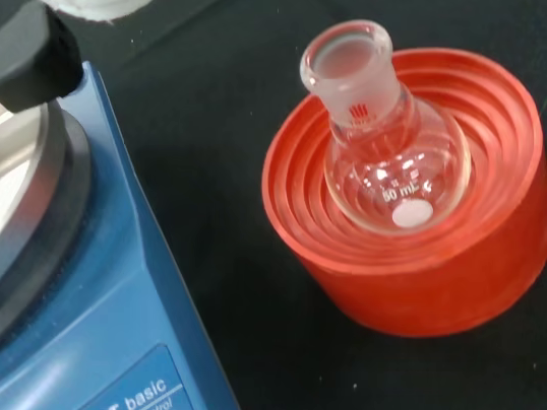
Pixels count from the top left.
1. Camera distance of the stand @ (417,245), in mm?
194 millimetres.
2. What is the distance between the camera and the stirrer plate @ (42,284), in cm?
Estimated at 22.0 centimetres.
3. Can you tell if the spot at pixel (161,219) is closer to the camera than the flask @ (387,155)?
No.
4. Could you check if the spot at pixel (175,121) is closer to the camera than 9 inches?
No.
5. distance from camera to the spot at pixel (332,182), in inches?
Roughly 8.6 inches.
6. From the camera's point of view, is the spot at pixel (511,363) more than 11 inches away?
No.
